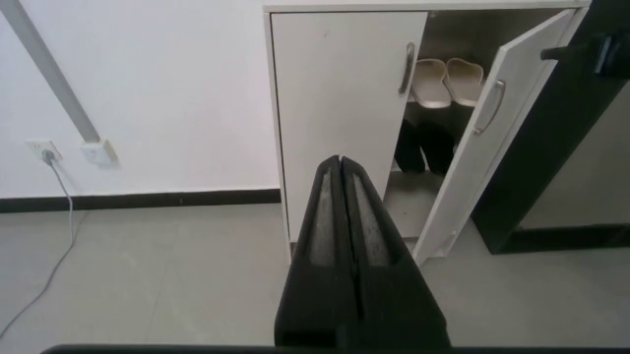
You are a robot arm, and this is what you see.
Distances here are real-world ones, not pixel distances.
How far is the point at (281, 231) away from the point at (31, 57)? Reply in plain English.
The point at (281, 231) and the point at (31, 57) sit about 75.7 cm from each other.
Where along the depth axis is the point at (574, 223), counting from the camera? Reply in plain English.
The estimated depth of the point at (574, 223) from the camera is 94.3 cm.
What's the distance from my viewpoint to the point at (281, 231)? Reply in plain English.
The point at (281, 231) sits 104.2 cm from the camera.
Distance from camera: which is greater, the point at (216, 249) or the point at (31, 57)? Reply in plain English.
Of the point at (216, 249) and the point at (31, 57), the more remote from the camera is the point at (216, 249).
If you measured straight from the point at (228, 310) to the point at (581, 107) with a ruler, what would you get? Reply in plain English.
A string stretched from the point at (228, 310) to the point at (581, 107) would measure 95.4 cm.
